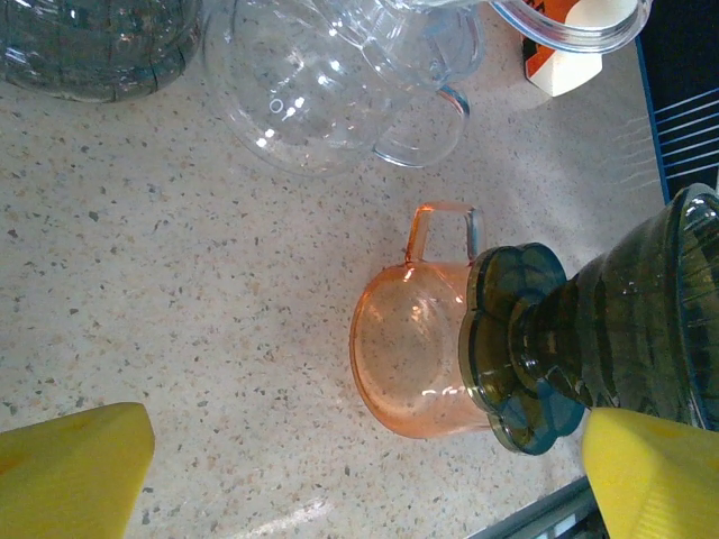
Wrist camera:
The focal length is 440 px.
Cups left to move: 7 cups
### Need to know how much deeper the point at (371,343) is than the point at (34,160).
It's 8.4 centimeters deeper.

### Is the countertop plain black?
No, it's pale and speckled.

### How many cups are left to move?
There are 7 cups left to move.

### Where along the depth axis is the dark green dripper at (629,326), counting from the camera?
It's 13.2 centimeters away.

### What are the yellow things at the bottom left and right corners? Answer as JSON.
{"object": "gripper fingers"}

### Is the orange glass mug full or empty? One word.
Empty

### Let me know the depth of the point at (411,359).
About 27.3 centimeters from the camera.

